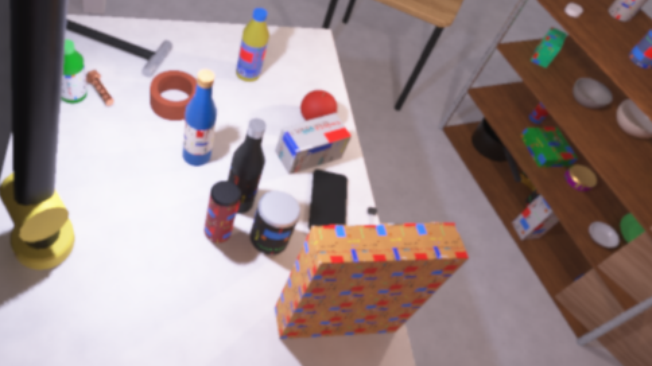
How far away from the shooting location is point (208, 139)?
104.4 cm

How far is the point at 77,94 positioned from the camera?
109.4 cm

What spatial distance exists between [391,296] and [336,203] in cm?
29.6

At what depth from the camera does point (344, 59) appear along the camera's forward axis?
7.928 ft

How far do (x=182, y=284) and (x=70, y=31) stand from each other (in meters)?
0.69

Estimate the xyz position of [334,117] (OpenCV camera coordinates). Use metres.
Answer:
(0.016, -0.135, 1.167)

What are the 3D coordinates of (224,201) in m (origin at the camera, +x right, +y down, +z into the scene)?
(-0.168, 0.031, 0.919)

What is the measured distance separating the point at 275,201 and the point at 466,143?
57.70 inches

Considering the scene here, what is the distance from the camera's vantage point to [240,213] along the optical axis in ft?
3.50

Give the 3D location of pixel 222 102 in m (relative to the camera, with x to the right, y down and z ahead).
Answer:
(-0.228, -0.177, 1.217)

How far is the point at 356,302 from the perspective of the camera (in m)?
0.87

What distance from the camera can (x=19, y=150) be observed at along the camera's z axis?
697 mm

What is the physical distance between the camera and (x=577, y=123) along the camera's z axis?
182.3cm

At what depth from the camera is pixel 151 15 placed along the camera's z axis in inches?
90.15

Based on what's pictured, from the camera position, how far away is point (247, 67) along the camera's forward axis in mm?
1236
